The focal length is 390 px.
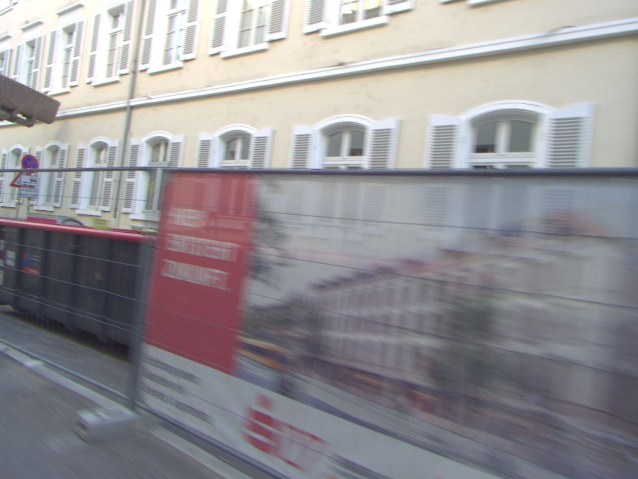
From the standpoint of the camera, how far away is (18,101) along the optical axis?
12.0m

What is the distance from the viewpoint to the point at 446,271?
1871 mm

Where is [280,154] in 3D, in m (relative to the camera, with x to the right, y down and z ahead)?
(-0.79, -1.71, 8.31)

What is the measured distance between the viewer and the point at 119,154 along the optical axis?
37.9ft

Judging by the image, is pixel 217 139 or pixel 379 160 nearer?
pixel 379 160

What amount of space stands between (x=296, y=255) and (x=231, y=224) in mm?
583

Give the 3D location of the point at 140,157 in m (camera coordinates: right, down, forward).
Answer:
(-4.89, -2.14, 10.95)

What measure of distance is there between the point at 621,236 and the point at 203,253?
2.36 metres

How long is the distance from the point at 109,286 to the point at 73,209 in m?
9.60

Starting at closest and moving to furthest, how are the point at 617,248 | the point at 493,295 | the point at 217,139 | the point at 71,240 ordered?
the point at 617,248 → the point at 493,295 → the point at 71,240 → the point at 217,139

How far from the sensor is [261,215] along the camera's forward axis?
8.27ft

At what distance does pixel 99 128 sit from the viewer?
12.2 meters

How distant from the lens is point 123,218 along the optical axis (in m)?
11.0

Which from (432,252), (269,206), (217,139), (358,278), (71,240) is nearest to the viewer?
(432,252)

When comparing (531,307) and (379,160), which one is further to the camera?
(379,160)

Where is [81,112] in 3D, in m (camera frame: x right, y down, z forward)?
(-7.50, -3.85, 12.69)

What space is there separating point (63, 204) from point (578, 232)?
14.7 meters

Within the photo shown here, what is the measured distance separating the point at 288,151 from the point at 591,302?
715cm

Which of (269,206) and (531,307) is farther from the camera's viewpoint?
(269,206)

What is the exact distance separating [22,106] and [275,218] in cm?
1347

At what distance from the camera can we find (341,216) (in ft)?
7.25

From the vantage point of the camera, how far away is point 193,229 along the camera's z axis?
287 centimetres

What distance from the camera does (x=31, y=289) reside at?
5667 mm
